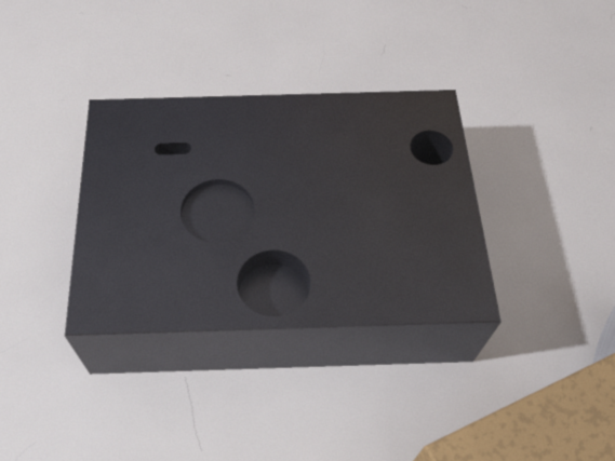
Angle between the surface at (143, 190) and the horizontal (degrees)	0 deg
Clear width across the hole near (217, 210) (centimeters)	3.1 cm
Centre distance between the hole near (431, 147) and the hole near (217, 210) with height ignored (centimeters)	9.7 cm
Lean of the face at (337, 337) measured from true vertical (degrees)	0 deg
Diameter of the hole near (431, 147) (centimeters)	1.9 cm
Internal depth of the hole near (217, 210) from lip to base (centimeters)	0.4 cm
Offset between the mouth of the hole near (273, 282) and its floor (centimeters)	1.3 cm
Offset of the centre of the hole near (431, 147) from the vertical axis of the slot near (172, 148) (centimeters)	11.2 cm
